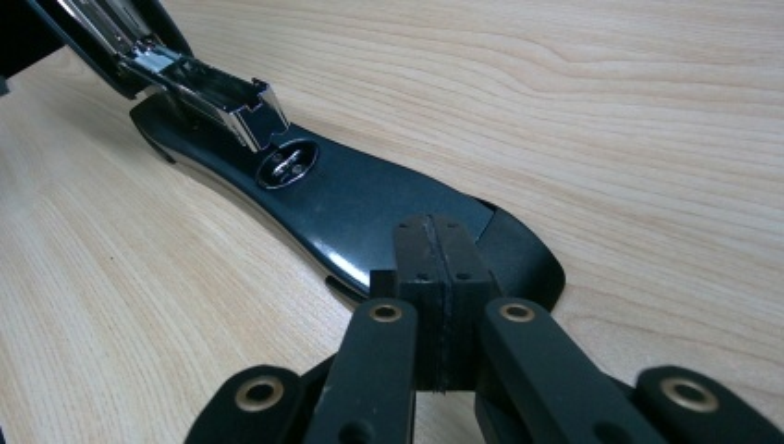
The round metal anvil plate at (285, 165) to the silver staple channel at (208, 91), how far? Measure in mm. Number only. 42
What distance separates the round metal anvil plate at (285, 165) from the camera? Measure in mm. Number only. 162
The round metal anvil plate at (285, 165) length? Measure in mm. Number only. 27
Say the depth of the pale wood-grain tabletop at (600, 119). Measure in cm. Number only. 15.7
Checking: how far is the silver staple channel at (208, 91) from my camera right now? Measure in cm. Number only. 15.8
